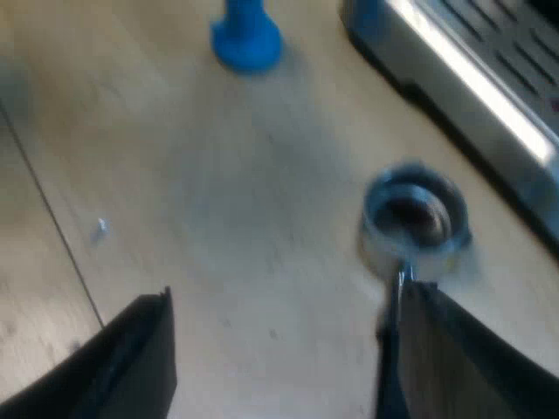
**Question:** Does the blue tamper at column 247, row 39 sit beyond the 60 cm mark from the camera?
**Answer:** no

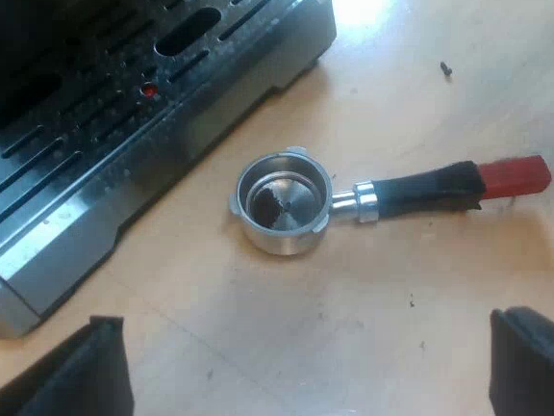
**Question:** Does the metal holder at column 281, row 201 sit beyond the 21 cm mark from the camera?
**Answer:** yes

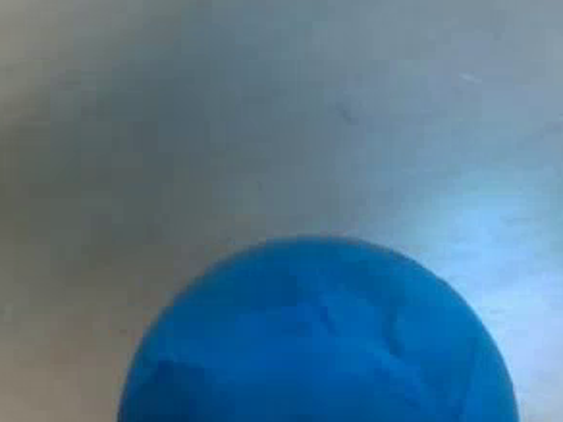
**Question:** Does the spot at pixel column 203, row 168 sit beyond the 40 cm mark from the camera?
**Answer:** no

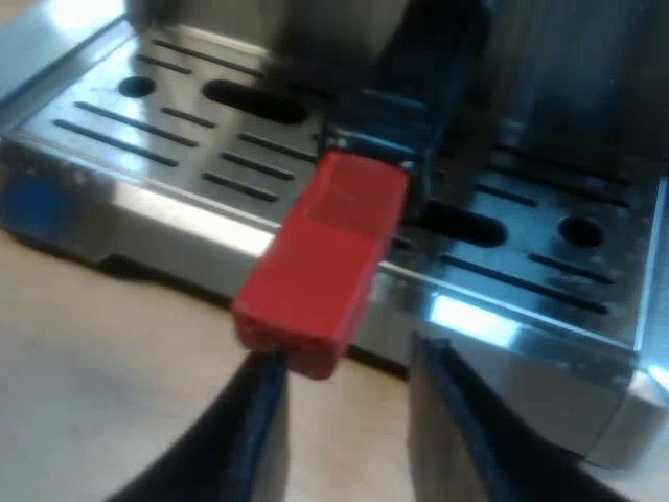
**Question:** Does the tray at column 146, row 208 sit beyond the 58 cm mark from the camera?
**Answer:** no

